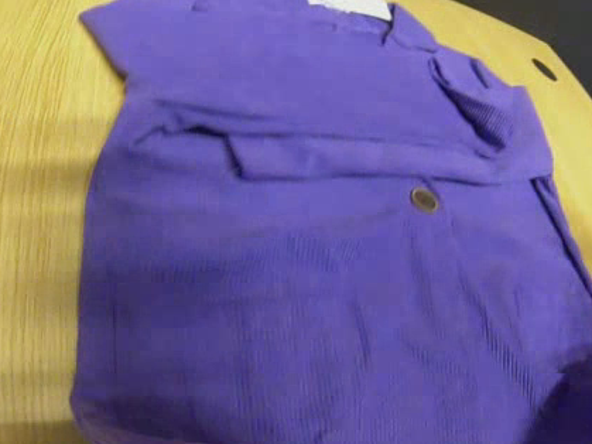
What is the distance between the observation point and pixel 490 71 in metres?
0.52

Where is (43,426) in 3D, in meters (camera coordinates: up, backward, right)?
(-0.109, -0.171, -0.121)

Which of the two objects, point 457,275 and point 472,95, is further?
point 472,95

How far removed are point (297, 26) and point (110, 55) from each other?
18.7cm

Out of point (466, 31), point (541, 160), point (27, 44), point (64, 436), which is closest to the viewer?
point (64, 436)

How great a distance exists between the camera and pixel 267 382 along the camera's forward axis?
22.0cm

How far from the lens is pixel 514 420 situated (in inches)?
10.27

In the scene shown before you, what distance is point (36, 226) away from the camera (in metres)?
0.22

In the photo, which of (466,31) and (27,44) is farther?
(466,31)

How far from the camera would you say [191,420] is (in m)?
0.20

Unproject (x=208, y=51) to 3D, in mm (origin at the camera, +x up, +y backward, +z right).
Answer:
(159, -339, -63)

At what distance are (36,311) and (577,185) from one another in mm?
559

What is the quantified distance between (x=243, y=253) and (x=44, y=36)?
0.28 m

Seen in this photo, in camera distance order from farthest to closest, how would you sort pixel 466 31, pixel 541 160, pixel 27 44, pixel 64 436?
pixel 466 31
pixel 541 160
pixel 27 44
pixel 64 436

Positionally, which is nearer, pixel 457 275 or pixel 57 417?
pixel 57 417

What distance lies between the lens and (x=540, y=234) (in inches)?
14.77

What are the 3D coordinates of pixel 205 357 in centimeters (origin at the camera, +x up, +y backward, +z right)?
(-7.9, -21.9, -4.6)

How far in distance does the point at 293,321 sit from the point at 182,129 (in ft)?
0.52

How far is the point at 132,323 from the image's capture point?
0.22m

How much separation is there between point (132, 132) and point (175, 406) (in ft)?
0.62

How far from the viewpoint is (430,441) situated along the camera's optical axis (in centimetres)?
23.1

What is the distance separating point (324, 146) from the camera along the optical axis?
0.32 metres

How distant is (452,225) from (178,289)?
0.693ft
